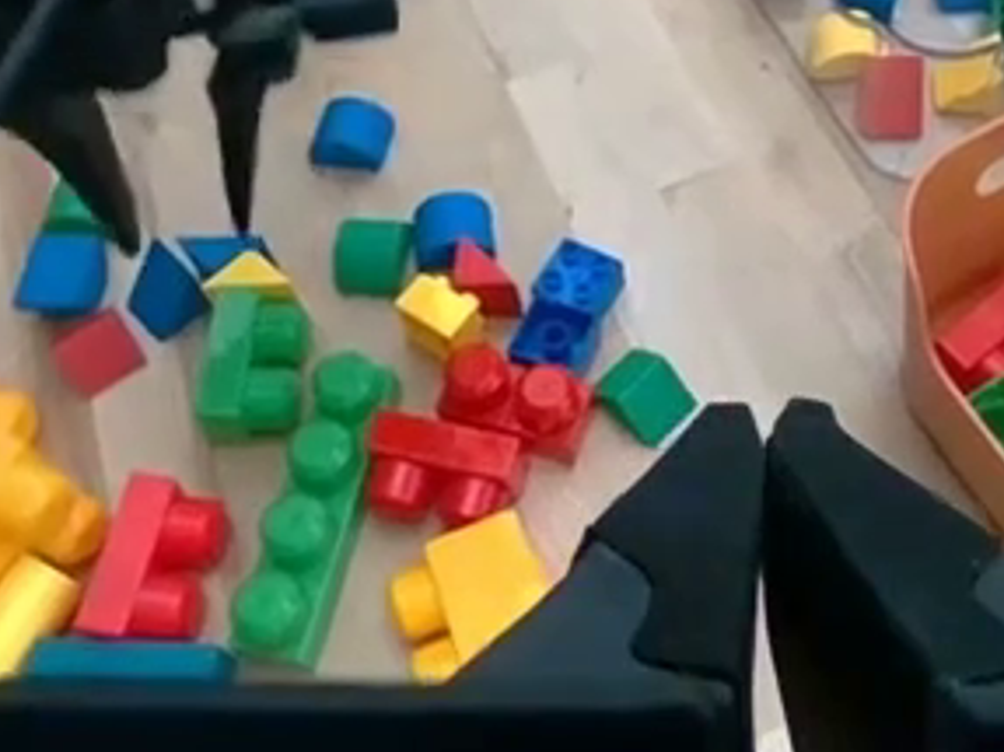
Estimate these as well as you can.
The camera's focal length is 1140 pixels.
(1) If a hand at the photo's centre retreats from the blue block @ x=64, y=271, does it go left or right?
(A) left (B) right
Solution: B
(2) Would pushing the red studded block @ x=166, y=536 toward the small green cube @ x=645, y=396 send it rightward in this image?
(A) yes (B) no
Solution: A
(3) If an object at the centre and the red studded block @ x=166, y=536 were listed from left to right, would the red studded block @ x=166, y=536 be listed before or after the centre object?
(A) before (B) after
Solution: A
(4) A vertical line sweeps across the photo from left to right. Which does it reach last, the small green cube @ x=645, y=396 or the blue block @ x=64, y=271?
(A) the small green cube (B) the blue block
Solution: A
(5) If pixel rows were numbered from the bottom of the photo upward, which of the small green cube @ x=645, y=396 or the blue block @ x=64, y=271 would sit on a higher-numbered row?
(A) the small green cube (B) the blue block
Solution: B
